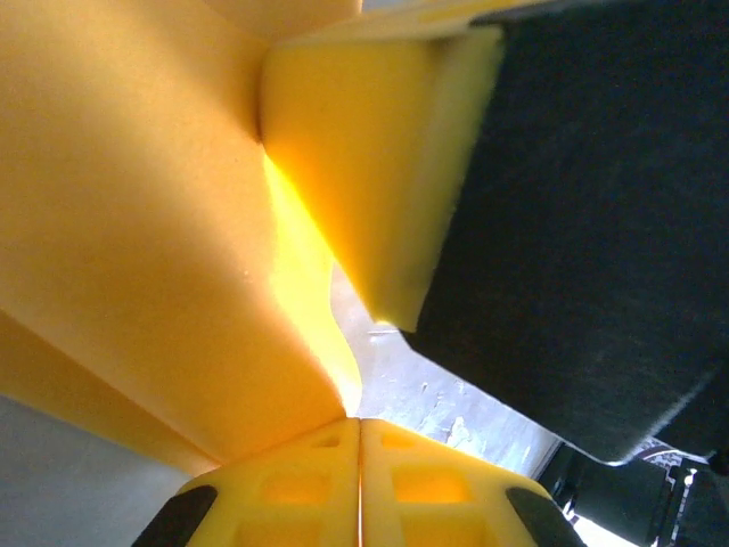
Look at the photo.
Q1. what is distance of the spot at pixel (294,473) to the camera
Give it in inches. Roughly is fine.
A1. Approximately 3 inches

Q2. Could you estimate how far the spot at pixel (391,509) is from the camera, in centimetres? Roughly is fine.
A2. Approximately 6 centimetres

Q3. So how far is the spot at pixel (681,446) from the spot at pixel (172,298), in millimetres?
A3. Approximately 74 millimetres

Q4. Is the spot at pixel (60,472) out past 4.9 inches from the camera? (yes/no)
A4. No

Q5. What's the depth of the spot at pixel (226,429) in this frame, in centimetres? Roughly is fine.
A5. Approximately 8 centimetres

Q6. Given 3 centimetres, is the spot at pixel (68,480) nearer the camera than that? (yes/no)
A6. No

